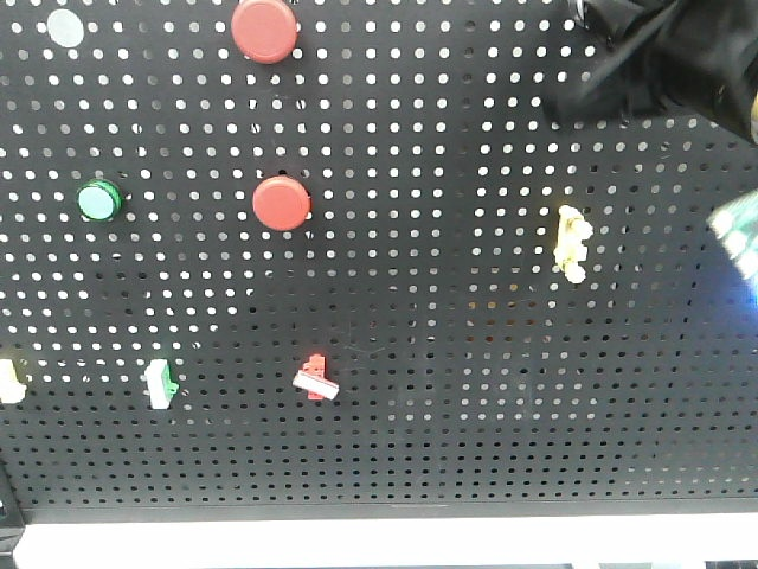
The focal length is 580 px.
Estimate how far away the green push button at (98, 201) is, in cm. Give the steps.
Opposite edges: (98, 181), (98, 221)
Real span ≈ 2.7 cm
Span in the image = 221 - 181 = 40 px
Depth = focal length · real span / span in the image = 580 · 2.7 / 40 = 39.1 cm
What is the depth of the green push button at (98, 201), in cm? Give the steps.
Opposite edges: (75, 201), (122, 201)
Real span ≈ 3.4 cm
Span in the image = 122 - 75 = 47 px
Depth = focal length · real span / span in the image = 580 · 3.4 / 47 = 42.0 cm
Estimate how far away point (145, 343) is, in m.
0.471
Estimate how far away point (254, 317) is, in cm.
46.1
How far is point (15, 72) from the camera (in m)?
0.375
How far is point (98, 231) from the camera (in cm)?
42.9
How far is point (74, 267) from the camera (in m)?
0.440
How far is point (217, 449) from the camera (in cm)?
52.5
